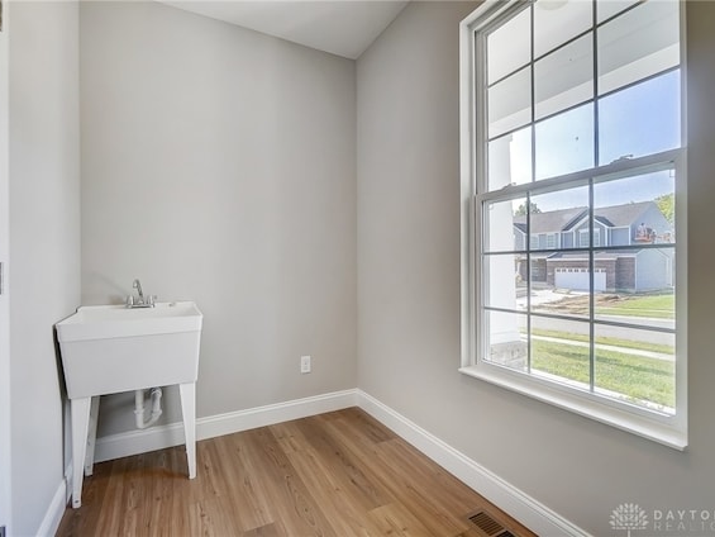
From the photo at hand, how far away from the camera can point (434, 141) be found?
6.70 feet

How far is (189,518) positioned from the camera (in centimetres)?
154

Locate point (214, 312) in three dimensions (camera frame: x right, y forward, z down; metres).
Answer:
(-0.95, 2.28, 0.29)

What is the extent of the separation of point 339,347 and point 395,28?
231 cm

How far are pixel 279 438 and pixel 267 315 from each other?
812 mm

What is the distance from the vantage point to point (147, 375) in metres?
1.72

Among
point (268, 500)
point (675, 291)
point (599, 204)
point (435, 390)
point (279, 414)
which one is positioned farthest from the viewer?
point (279, 414)

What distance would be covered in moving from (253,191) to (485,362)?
1820 mm

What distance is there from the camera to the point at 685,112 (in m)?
1.10

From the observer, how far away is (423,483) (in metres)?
1.82

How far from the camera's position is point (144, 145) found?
2087mm

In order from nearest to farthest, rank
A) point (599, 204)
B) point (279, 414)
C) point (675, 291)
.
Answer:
point (675, 291) < point (599, 204) < point (279, 414)

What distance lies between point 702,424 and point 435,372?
114cm

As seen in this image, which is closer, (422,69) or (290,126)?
(422,69)

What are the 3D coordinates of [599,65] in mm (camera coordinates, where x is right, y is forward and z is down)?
(930, 1382, -784)

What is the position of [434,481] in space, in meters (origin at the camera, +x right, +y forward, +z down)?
(0.40, 1.83, 1.11)

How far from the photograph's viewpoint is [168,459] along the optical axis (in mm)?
2011

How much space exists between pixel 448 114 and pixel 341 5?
1.06 metres

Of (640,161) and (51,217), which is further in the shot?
(51,217)

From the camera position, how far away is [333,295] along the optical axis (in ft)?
8.95

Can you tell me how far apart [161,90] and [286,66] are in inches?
35.0

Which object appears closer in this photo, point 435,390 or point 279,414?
point 435,390

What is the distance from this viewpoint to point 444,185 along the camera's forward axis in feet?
6.50
